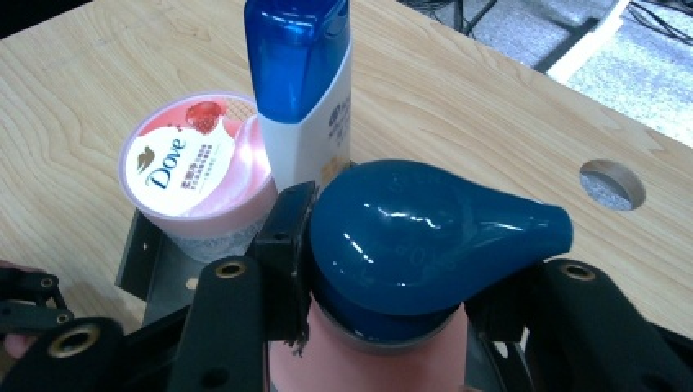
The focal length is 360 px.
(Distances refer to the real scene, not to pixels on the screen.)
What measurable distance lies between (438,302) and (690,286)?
28.1 centimetres

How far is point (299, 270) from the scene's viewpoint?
3.08 inches

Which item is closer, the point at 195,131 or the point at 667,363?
the point at 667,363

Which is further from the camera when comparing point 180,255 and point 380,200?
point 180,255

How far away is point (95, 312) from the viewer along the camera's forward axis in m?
0.229

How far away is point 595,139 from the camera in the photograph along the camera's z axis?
0.311 m

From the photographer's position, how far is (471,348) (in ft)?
0.713

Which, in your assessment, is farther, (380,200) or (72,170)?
(72,170)

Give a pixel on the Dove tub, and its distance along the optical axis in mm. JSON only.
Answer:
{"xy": [196, 175], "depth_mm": 199}

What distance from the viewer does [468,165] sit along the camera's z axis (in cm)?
29.4

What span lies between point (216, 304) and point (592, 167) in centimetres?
33.5

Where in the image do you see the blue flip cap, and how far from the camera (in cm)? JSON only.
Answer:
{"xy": [303, 90], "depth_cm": 13.2}

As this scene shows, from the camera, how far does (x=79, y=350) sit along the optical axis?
5.5 centimetres

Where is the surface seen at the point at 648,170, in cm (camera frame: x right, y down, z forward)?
(25.2, -2.1, 29.3)

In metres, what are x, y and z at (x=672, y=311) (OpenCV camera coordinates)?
(0.216, 0.077, 0.233)

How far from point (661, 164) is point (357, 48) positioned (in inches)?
11.59

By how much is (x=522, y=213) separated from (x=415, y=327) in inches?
1.32

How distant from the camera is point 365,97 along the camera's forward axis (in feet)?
1.101

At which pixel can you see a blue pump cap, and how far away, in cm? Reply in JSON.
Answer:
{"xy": [424, 237], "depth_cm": 6.9}

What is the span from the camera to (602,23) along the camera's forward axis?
1309 mm
